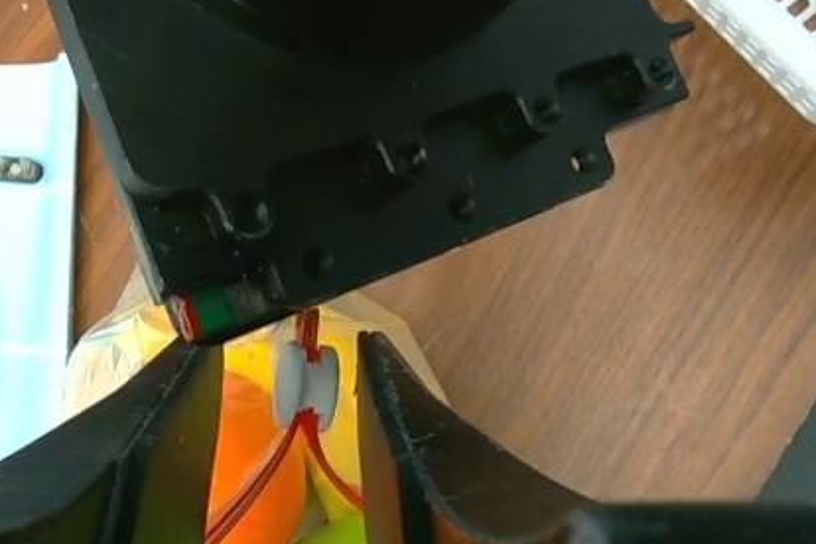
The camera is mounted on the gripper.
Prompt: fingertips to the blue placemat at [4, 111] under 200 mm? Write 1 for yes and 0 for no.
Response: 0

